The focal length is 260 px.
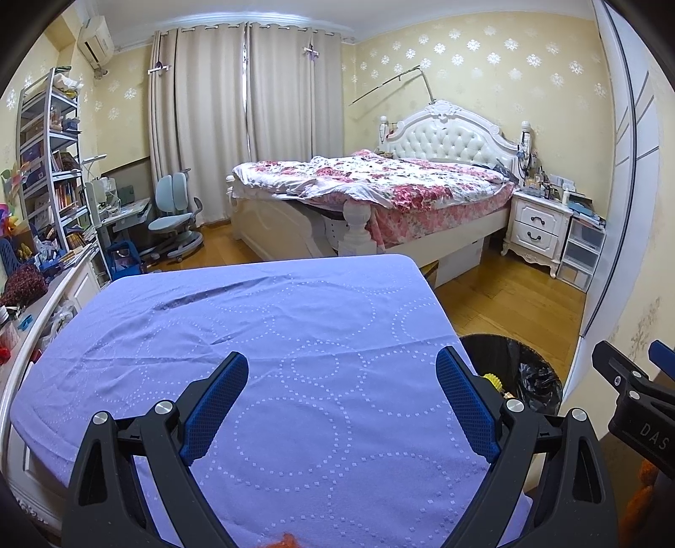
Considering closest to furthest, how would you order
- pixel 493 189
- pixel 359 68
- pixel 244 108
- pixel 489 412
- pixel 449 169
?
pixel 489 412, pixel 493 189, pixel 449 169, pixel 244 108, pixel 359 68

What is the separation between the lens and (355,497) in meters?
0.156

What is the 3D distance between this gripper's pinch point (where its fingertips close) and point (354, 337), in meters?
0.201

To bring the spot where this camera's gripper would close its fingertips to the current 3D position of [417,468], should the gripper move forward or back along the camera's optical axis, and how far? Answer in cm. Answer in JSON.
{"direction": "forward", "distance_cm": 4.2}

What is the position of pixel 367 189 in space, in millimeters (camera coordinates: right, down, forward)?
(91, -303, 790)

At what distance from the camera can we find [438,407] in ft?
0.736

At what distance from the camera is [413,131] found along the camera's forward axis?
99.04 inches

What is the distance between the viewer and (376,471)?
176mm

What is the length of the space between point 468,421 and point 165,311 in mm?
470

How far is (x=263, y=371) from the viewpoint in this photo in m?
0.282

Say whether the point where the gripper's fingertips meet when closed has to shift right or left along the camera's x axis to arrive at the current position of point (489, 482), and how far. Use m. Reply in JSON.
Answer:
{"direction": "right", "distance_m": 0.035}

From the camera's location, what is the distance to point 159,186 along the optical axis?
1961 mm

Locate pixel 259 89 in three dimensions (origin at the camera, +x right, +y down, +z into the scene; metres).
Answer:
(-0.928, -2.268, 2.280)

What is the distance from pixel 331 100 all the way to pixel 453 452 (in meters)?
3.756

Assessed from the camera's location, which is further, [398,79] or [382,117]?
[382,117]

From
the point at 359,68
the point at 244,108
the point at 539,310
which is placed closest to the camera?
the point at 539,310

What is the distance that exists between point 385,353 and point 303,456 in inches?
6.13

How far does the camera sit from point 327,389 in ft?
0.848

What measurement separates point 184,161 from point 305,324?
2.810 m

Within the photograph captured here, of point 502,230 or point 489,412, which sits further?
point 502,230

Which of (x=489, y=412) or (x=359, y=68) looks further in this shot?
(x=359, y=68)

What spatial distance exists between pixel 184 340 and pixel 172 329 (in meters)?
0.045

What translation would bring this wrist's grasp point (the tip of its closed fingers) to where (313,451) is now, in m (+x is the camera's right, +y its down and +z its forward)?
(-0.023, 0.116, 0.066)

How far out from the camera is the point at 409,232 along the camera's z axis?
3.441 ft

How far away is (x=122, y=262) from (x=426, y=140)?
3.153 metres

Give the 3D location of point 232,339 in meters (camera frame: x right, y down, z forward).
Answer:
(-0.148, 0.076, 0.331)

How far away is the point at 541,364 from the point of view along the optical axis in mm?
394
